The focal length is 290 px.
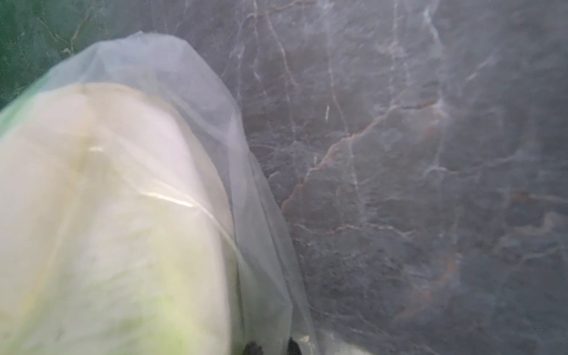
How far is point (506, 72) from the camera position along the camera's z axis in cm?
7.4

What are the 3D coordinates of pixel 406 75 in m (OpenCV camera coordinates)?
(0.033, -0.026, 0.084)

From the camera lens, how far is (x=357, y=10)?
89 mm

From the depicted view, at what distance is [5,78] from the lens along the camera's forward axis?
21.6 cm

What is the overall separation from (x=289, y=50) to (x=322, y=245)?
62 mm

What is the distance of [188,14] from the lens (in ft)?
0.39

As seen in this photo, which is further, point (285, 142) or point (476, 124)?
point (285, 142)

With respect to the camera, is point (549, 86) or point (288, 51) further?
point (288, 51)

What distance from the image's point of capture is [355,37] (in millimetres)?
90

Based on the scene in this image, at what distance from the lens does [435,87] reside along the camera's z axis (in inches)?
3.19

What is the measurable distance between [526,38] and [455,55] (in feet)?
0.04

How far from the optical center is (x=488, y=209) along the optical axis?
0.255 ft

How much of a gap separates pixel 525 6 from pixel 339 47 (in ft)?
0.14

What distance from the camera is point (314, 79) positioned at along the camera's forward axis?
0.10 meters

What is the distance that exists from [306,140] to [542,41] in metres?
0.06

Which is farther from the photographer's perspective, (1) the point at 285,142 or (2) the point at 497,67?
(1) the point at 285,142

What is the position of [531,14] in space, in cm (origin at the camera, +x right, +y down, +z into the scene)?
(5.5, -3.4, 7.1)
